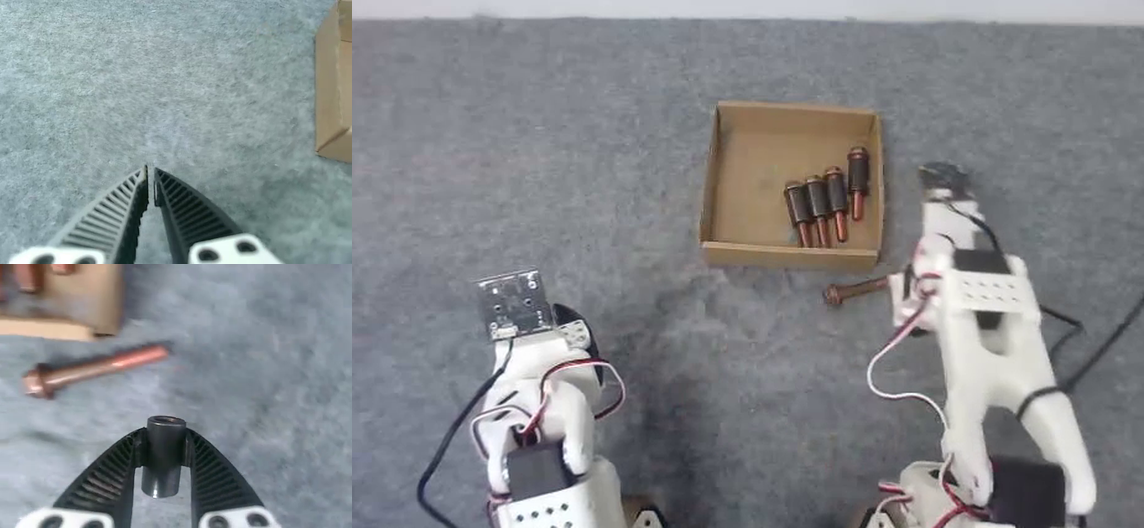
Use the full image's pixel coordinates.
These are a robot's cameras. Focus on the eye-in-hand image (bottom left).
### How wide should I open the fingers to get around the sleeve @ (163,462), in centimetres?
1.8 centimetres

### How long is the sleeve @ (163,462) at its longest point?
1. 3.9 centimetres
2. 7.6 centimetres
1

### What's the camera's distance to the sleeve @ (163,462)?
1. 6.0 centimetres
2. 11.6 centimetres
2

